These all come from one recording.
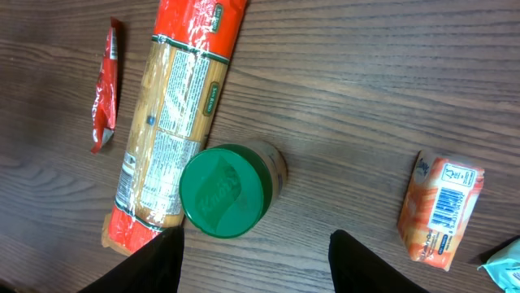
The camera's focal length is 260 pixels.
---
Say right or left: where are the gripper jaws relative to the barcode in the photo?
left

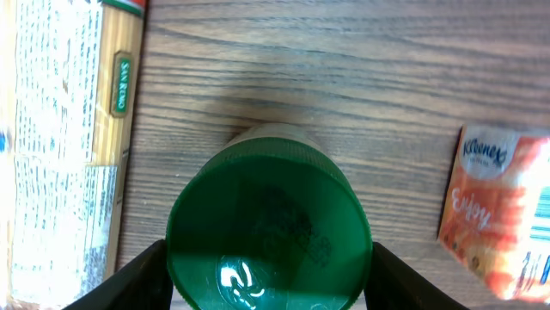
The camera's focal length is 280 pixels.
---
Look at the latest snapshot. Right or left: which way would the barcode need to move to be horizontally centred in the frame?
left

